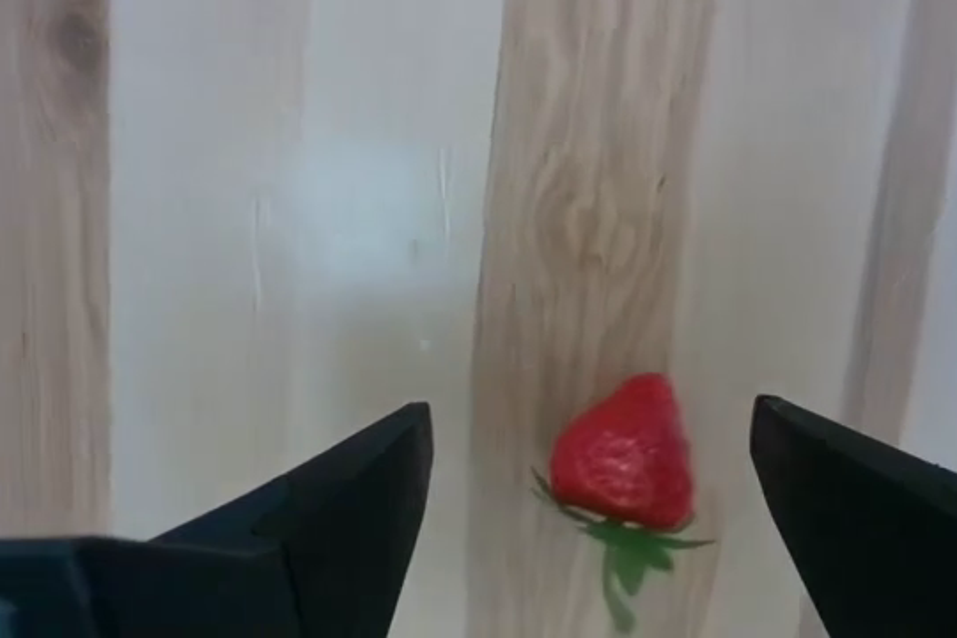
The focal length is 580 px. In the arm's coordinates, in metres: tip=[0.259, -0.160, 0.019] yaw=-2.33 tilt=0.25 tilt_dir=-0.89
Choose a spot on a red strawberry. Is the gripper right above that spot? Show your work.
Red strawberry: at (622, 451)
Spot straight below the gripper: (575, 395)
Offset right in the image ≈ 0.008 m
Offset up in the image ≈ -0.009 m
Image right, in the arm's axes = (cos(yaw), sin(yaw)) = (cos(-2.33), sin(-2.33)) = (-0.688, -0.725)
Image up, in the arm's axes = (-sin(yaw), cos(yaw)) = (0.725, -0.688)
Move = offset right × image right + offset up × image up = 0.008 × (-0.688, -0.725) + (-0.009) × (0.725, -0.688) = (-0.012, 0.000) m
New position = tip + move = (0.259, -0.160) + (-0.012, 0.000) = (0.247, -0.160) m
Length of the move = √((-0.012)² + 0.000²) = 0.012 m
Lined up (within 0.02 m)? 0.012 < 0.02, so yes
